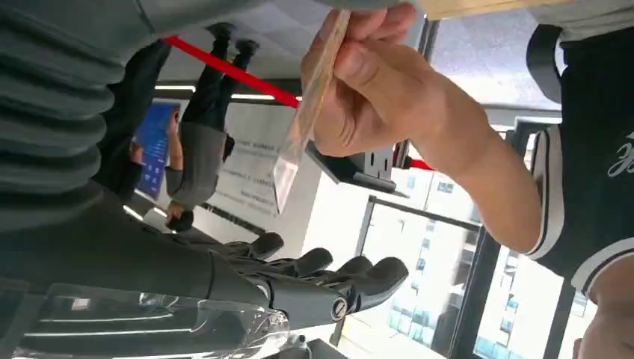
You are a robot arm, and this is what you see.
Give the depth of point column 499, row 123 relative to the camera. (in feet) About 9.6 feet
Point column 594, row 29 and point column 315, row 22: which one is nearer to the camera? Point column 594, row 29
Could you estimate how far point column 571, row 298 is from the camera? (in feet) About 8.4 feet
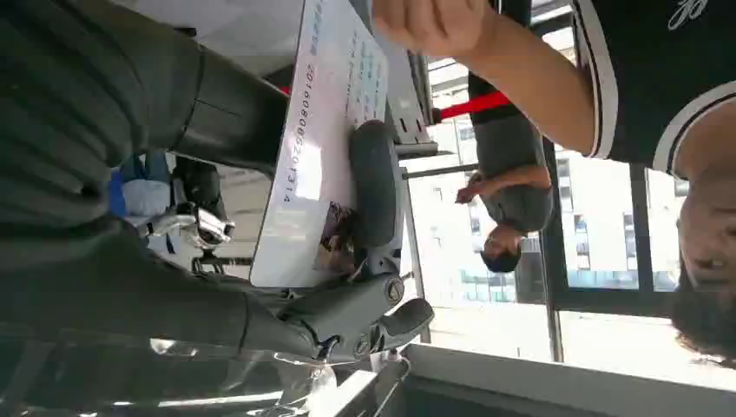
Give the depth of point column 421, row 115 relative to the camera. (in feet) About 4.2 feet
